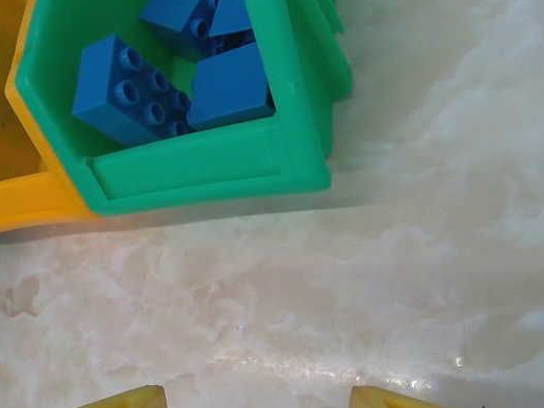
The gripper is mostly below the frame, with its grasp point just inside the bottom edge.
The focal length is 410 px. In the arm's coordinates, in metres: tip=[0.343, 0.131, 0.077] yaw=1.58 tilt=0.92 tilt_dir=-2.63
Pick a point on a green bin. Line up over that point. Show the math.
Green bin: pixel (204, 175)
Going straight down, the gripper lands at: (355, 399)
Gap right in the image: about -0.040 m
Gap up in the image: about 0.084 m
Image right, in the arm's axes = (cos(yaw), sin(yaw)) = (cos(1.58), sin(1.58)) = (-0.009, 1.000)
Image up, in the arm's axes = (-sin(yaw), cos(yaw)) = (-1.000, -0.009)
Move = gap right * image right + gap up * image up = -0.040 * (-0.009, 1.000) + 0.084 * (-1.000, -0.009) = (-0.084, -0.041) m
Target = tip + move = (0.343, 0.131) + (-0.084, -0.041) = (0.259, 0.090) m
Distance to move = sqrt((-0.084)^2 + (-0.041)^2) = 0.093 m
Lined up before moving (within 0.02 m)? 0.093 >= 0.02, so no
